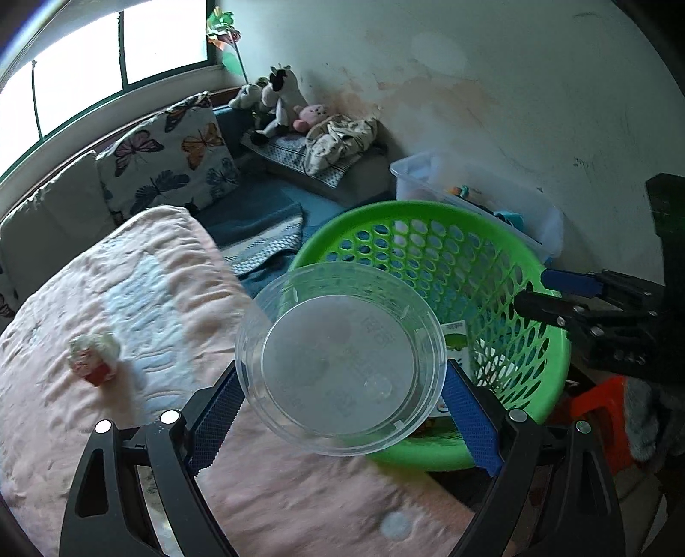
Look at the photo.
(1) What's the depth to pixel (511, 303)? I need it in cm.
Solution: 27.1 cm
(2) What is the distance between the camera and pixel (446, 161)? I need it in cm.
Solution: 75.0 cm
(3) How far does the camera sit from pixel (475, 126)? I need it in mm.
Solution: 614 mm
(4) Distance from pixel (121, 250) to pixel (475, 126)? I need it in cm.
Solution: 92.5 cm
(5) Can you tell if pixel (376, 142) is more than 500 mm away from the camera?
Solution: yes
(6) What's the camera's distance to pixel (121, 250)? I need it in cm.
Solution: 30.2 cm
